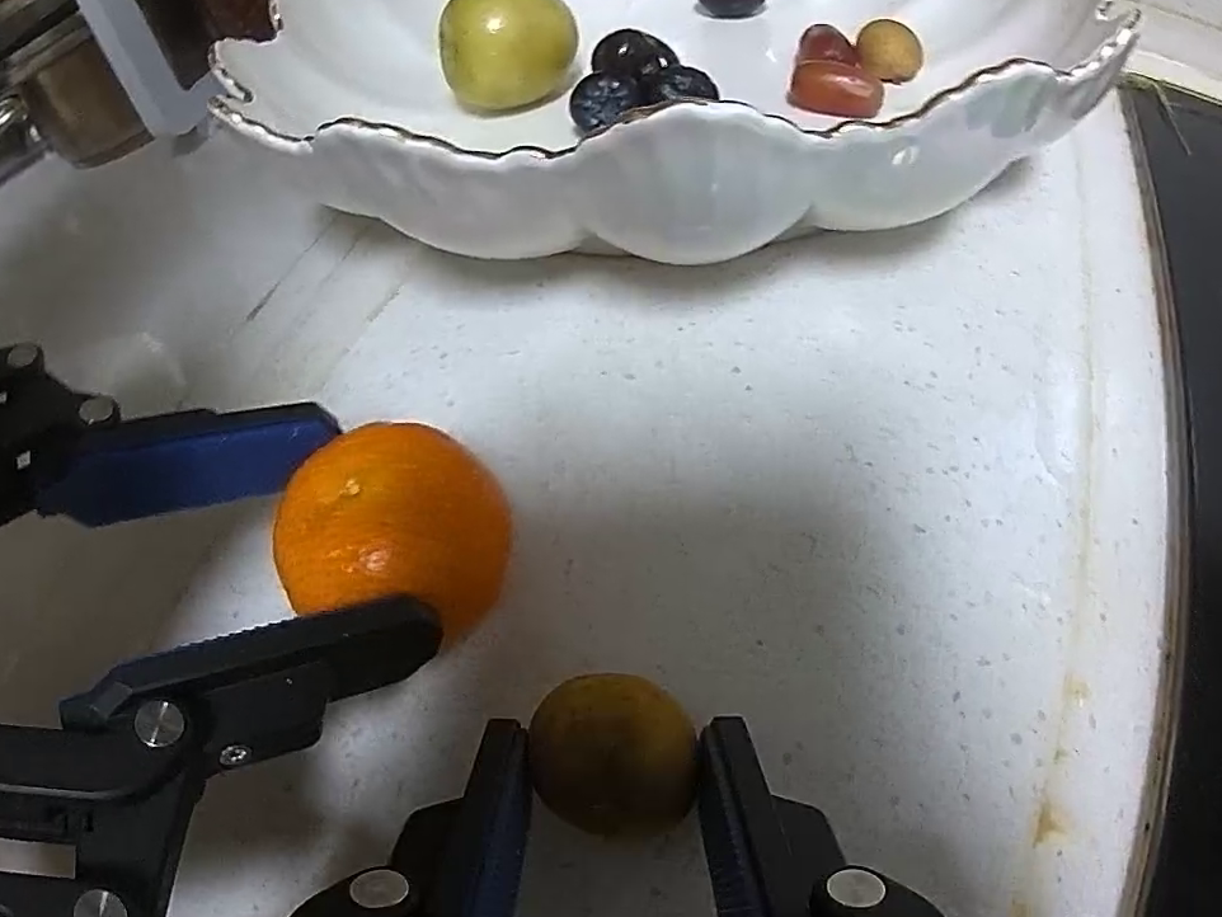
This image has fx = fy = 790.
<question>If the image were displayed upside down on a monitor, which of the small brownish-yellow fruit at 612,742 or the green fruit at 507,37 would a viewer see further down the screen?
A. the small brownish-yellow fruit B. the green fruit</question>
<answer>B</answer>
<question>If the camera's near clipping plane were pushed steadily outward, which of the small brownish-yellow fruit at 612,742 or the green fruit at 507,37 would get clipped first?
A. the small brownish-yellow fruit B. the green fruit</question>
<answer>A</answer>
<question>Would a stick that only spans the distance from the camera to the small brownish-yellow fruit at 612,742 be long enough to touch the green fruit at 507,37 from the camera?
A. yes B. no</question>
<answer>B</answer>
